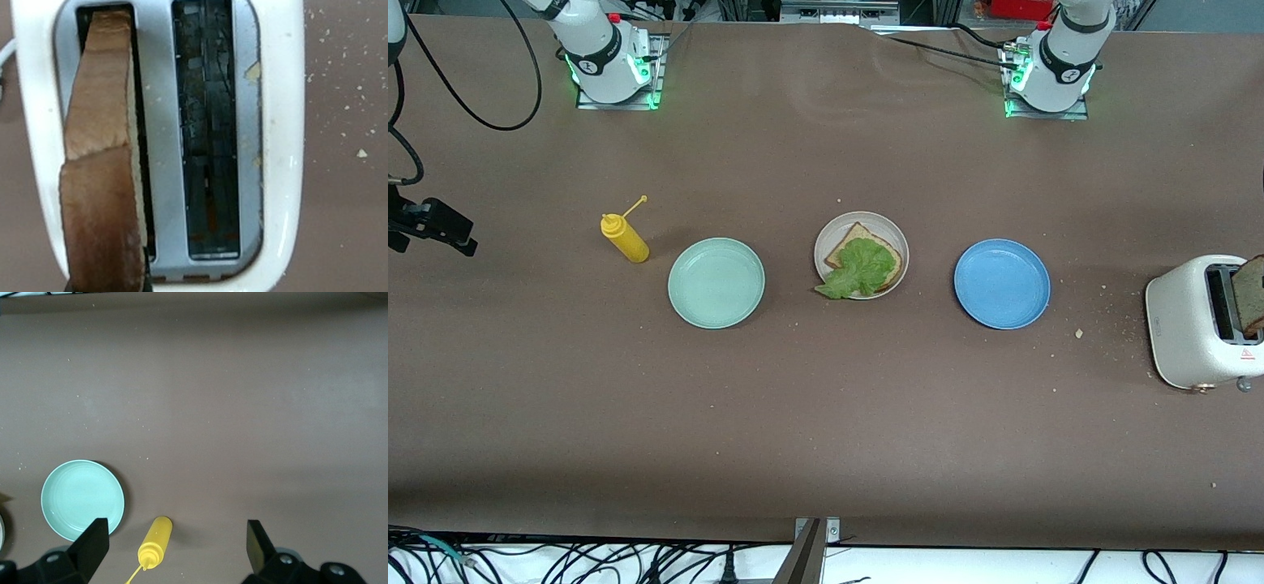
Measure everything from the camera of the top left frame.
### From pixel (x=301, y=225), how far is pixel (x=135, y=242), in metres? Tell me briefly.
The distance of pixel (x=301, y=225) from pixel (x=135, y=242) is about 0.317 m.

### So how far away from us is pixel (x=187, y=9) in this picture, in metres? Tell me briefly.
From the lens, pixel (x=187, y=9) is about 0.205 m away.

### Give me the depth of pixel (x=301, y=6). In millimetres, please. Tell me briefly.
Pixel (x=301, y=6) has a depth from the camera of 204 mm.

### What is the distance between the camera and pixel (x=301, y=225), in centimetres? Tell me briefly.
The distance from the camera to pixel (x=301, y=225) is 42.6 cm.

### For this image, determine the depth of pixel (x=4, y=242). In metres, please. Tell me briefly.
Pixel (x=4, y=242) appears at a camera distance of 0.428 m.

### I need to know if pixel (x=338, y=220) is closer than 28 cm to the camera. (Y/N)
N

